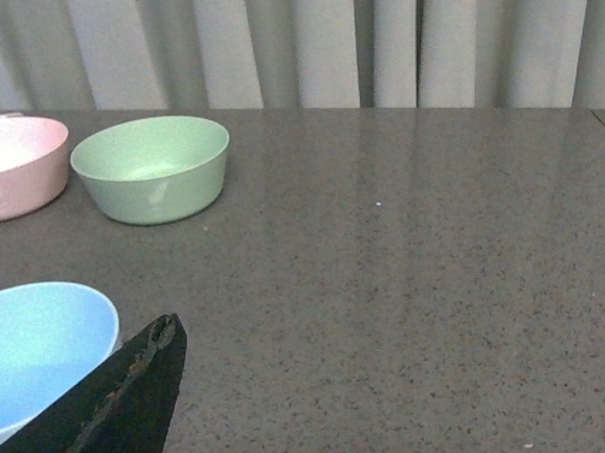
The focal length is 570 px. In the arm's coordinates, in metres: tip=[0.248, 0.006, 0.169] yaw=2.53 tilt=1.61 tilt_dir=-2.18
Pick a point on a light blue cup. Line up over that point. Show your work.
Light blue cup: pixel (4, 354)
Going straight down, the gripper lands: below the image
Offset right in the image ≈ -0.158 m
Offset up in the image ≈ 0.100 m
Image right, in the arm's axes = (cos(yaw), sin(yaw)) = (cos(2.53), sin(2.53)) = (-0.819, 0.574)
Image up, in the arm's axes = (-sin(yaw), cos(yaw)) = (-0.574, -0.819)
Move = offset right × image right + offset up × image up = -0.158 × (-0.819, 0.574) + 0.100 × (-0.574, -0.819) = (0.072, -0.173) m
New position = tip + move = (0.248, 0.006) + (0.072, -0.173) = (0.320, -0.167) m
Distance to move = √(0.072² + (-0.173)²) = 0.187 m
Lined up before moving (within 0.02 m)? 0.187 ≥ 0.02, so no
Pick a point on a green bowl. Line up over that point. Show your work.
Green bowl: pixel (166, 153)
Going straight down, the gripper lands: below the image
Offset right in the image ≈ -0.175 m
Offset up in the image ≈ 0.375 m
Image right, in the arm's axes = (cos(yaw), sin(yaw)) = (cos(2.53), sin(2.53)) = (-0.819, 0.574)
Image up, in the arm's axes = (-sin(yaw), cos(yaw)) = (-0.574, -0.819)
Move = offset right × image right + offset up × image up = -0.175 × (-0.819, 0.574) + 0.375 × (-0.574, -0.819) = (-0.072, -0.408) m
New position = tip + move = (0.248, 0.006) + (-0.072, -0.408) = (0.176, -0.402) m
Distance to move = √((-0.072)² + (-0.408)²) = 0.414 m
Lined up before moving (within 0.02 m)? 0.414 ≥ 0.02, so no
